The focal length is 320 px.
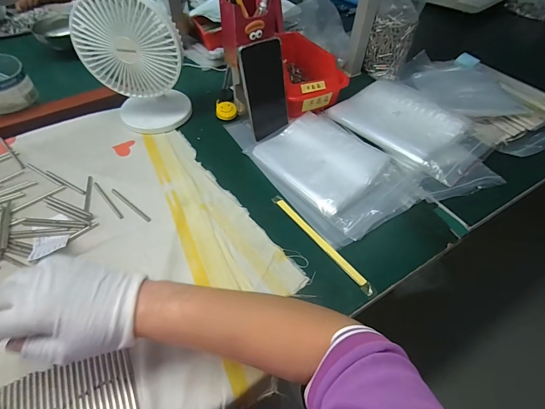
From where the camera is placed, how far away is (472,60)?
706 mm

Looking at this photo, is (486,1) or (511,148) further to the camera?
(486,1)

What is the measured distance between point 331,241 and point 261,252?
0.100m

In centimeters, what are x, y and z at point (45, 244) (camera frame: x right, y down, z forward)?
(-31.7, 5.6, 44.1)

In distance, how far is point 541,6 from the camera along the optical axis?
1.005 m

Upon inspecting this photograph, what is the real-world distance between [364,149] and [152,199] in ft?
1.153

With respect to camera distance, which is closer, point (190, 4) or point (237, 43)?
point (237, 43)

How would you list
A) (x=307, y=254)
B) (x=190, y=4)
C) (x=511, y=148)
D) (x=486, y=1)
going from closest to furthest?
(x=307, y=254) → (x=511, y=148) → (x=190, y=4) → (x=486, y=1)

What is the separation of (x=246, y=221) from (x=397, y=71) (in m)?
0.521

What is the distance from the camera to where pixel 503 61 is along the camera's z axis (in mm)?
1134

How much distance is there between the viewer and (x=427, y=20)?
1207mm

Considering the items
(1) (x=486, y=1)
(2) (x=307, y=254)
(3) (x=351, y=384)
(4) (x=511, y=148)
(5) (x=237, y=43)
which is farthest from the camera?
(1) (x=486, y=1)

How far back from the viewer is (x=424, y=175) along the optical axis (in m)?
0.508

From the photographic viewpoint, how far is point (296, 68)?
710 mm

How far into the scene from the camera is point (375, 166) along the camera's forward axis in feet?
1.620

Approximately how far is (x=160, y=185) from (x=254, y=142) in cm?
17.8

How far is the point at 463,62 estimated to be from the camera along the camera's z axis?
71.1cm

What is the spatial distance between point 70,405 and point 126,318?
14.3cm

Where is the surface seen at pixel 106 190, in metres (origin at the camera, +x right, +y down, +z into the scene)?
(-0.266, -0.022, 0.505)

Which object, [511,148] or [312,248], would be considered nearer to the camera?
[312,248]

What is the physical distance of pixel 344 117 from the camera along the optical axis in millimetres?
616

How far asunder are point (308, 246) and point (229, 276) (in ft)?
0.382

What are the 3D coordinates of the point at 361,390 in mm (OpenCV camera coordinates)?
(63, 133, 225)
